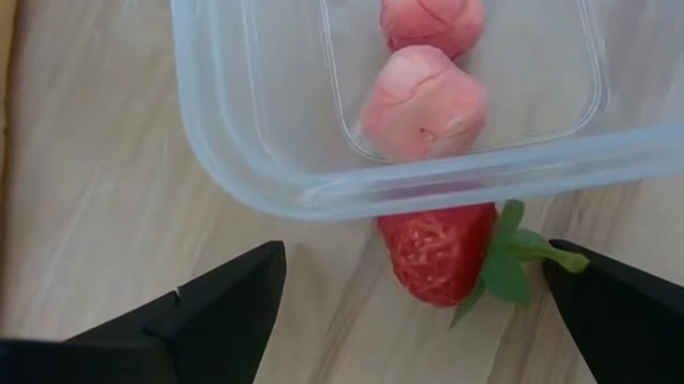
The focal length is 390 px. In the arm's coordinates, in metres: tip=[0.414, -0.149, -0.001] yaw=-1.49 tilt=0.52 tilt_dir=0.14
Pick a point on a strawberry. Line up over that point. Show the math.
Strawberry: at (443, 252)
Where the gripper would land: (419, 261)
Offset right in the image ≈ 0.004 m
Offset up in the image ≈ 0.002 m
Image right, in the arm's axes = (cos(yaw), sin(yaw)) = (cos(-1.49), sin(-1.49)) = (0.081, -0.997)
Image up, in the arm's axes = (-sin(yaw), cos(yaw)) = (0.997, 0.081)
Move = offset right · image right + offset up · image up = 0.004 · (0.081, -0.997) + 0.002 · (0.997, 0.081) = (0.002, -0.004) m
Goal = tip + move = (0.414, -0.149) + (0.002, -0.004) = (0.416, -0.153) m
Distance to move = √(0.002² + (-0.004)²) = 0.004 m
Lined up before moving (within 0.02 m)? 0.004 < 0.02, so yes
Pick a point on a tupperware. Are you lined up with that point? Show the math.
Tupperware: at (257, 171)
Where the gripper would land: (419, 261)
Offset right in the image ≈ -0.050 m
Offset up in the image ≈ 0.028 m
Image right, in the arm's axes = (cos(yaw), sin(yaw)) = (cos(-1.49), sin(-1.49)) = (0.081, -0.997)
Image up, in the arm's axes = (-sin(yaw), cos(yaw)) = (0.997, 0.081)
Move = offset right · image right + offset up · image up = -0.050 · (0.081, -0.997) + 0.028 · (0.997, 0.081) = (0.024, 0.052) m
Goal = tip + move = (0.414, -0.149) + (0.024, 0.052) = (0.438, -0.097) m
Distance to move = √(0.024² + 0.052²) = 0.057 m
Lined up (within 0.02 m)? 0.057 ≥ 0.02, so no
